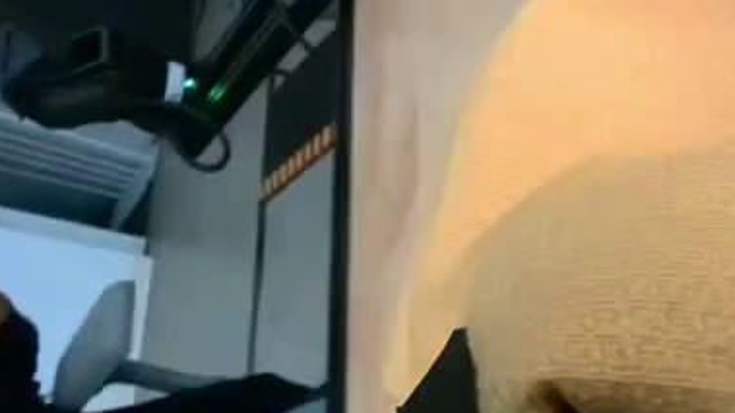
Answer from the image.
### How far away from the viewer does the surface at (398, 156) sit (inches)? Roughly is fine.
13 inches

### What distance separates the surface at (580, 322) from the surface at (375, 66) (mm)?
319 millimetres

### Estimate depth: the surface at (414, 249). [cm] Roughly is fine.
29 centimetres

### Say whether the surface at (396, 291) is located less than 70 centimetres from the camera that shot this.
yes

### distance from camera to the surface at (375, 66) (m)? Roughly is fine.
0.37 metres

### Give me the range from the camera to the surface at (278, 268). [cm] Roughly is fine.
222 centimetres

